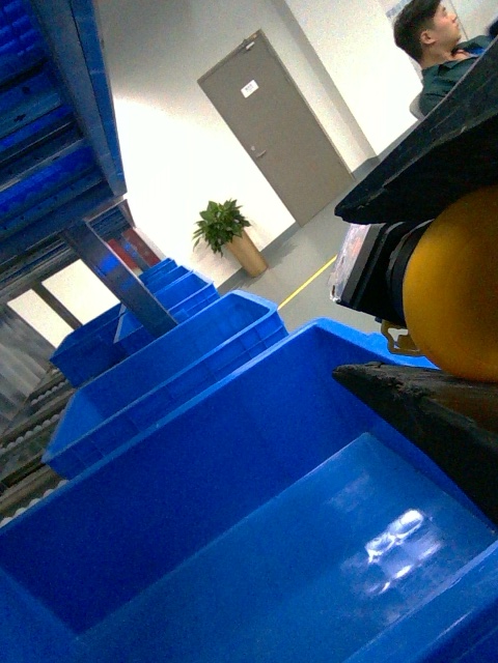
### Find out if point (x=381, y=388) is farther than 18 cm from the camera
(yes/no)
No.

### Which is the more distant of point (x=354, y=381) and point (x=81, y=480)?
Between point (x=354, y=381) and point (x=81, y=480), the more distant from the lens is point (x=81, y=480).

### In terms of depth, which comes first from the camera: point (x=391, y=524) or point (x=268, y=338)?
Comparing how far point (x=391, y=524) and point (x=268, y=338) are from the camera, the nearer is point (x=391, y=524).

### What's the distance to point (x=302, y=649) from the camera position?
The camera's distance to point (x=302, y=649) comes out to 34.9 cm.

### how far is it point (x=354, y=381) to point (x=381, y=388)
From point (x=354, y=381) to point (x=381, y=388) it is 0.9 cm.

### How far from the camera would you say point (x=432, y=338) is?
Point (x=432, y=338) sits 7.7 cm from the camera.

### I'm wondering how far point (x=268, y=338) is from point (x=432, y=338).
The 3D distance between point (x=432, y=338) and point (x=268, y=338) comes to 57.9 cm.

